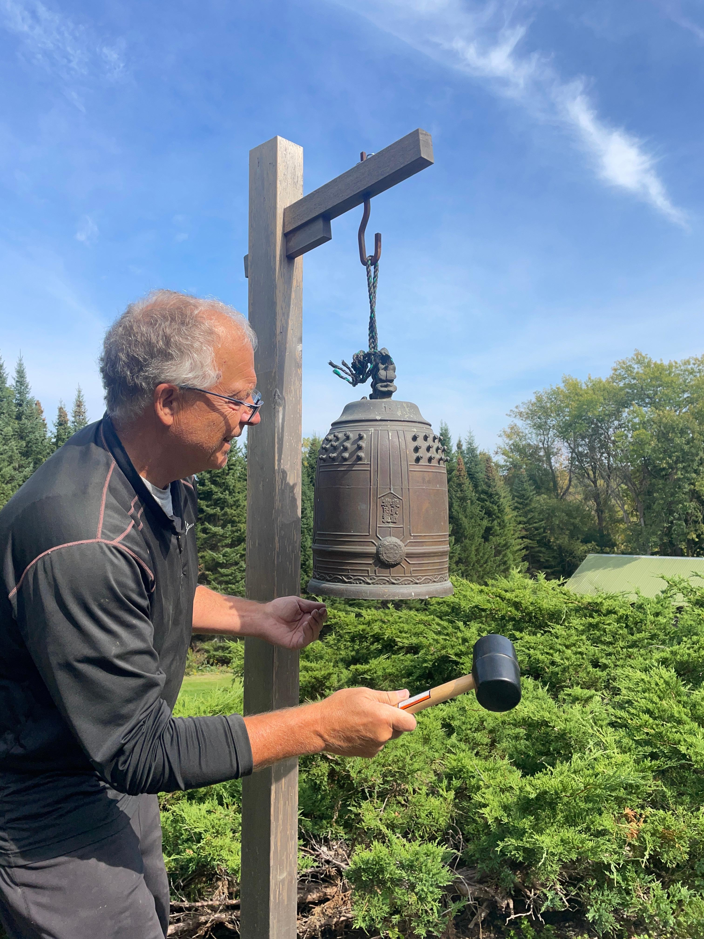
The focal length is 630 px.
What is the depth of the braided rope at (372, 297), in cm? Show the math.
Edges: (372, 265), (372, 351)
Real span ~ 29.5 cm
Span in pixels = 351 - 265 = 86 px
Depth = focal length * real span / span in pixels = 630 * 29.5 / 86 = 216.1 cm
